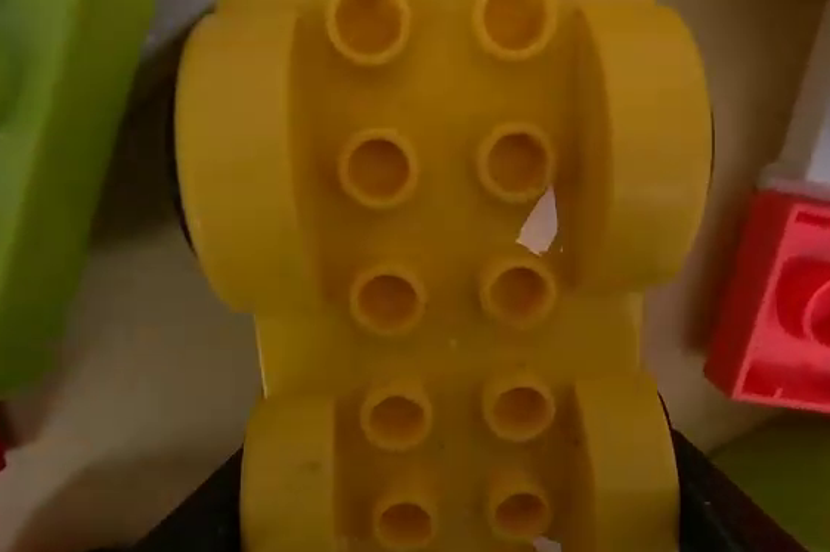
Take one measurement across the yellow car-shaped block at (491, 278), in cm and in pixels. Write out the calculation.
Actual size ≈ 5.1 cm
Edges: (208, 278), (669, 278)
Size in pixels = 669 − 208 = 461 px
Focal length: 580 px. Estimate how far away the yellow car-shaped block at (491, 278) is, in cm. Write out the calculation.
Distance = focal length × actual size ÷ size in pixels = 580 × 5.1 ÷ 461 = 6.4 cm
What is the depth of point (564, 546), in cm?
7.7
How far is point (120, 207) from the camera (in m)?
0.09
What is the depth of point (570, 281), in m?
0.07
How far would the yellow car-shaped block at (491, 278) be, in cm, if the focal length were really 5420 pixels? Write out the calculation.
Distance = focal length × actual size ÷ size in pixels = 5420 × 5.1 ÷ 461 = 60.0 cm
